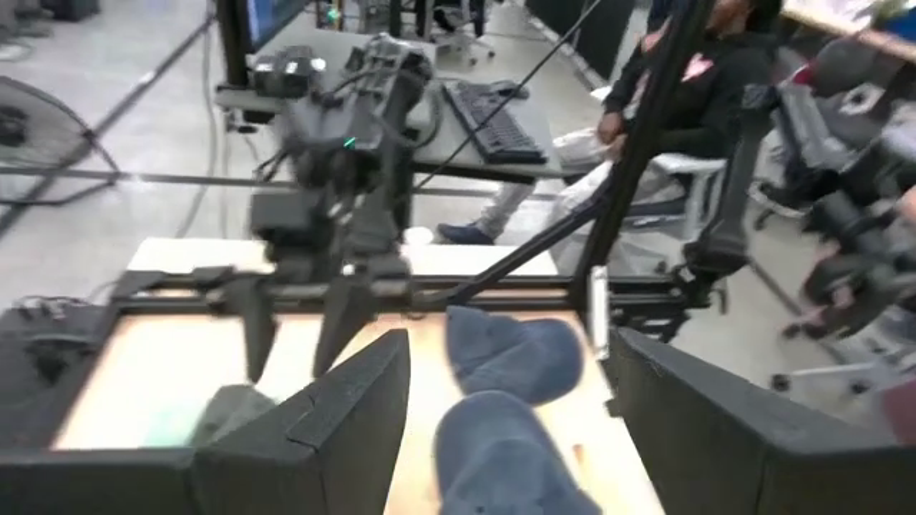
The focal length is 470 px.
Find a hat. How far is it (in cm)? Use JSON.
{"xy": [513, 356], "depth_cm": 66.6}
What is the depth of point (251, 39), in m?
0.917
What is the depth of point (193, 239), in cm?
83.2
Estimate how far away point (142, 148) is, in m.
2.693
